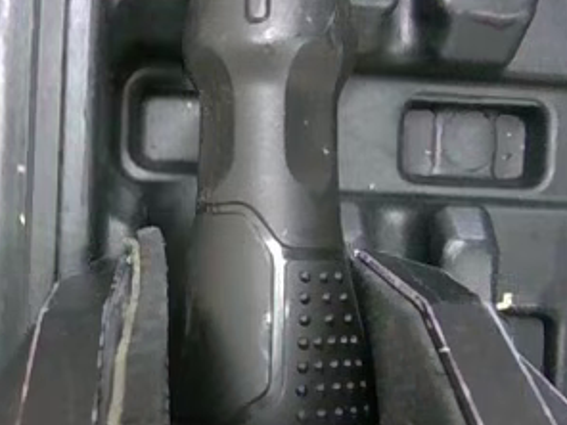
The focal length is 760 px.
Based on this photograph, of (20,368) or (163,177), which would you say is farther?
(163,177)

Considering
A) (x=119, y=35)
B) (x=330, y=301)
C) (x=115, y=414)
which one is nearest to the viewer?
(x=115, y=414)

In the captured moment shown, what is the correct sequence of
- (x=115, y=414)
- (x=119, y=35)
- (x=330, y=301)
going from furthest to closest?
(x=119, y=35)
(x=330, y=301)
(x=115, y=414)

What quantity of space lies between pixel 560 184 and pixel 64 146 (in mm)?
80

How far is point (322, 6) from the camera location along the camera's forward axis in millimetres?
91

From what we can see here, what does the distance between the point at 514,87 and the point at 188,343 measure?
73mm

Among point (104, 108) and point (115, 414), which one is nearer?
point (115, 414)

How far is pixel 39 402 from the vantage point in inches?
2.36

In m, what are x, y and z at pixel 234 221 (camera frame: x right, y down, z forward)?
(-0.005, 0.001, 0.083)

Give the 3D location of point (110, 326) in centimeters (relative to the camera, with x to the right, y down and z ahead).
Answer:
(-1.6, 1.1, 6.9)

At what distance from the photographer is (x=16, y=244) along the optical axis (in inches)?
3.80

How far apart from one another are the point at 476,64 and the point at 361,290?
0.050 metres

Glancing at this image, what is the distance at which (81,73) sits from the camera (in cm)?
9.9

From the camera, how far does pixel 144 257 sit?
84mm

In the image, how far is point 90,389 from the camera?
0.062 meters

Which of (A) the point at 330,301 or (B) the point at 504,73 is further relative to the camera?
(B) the point at 504,73

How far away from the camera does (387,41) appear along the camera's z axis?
11.7 cm

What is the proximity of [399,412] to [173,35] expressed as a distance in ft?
0.208

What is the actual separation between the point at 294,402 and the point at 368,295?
0.015m

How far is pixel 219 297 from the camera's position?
81 mm

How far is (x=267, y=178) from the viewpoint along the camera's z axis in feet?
0.273

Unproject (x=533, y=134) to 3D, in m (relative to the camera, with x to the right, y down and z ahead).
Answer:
(0.041, -0.013, 0.127)
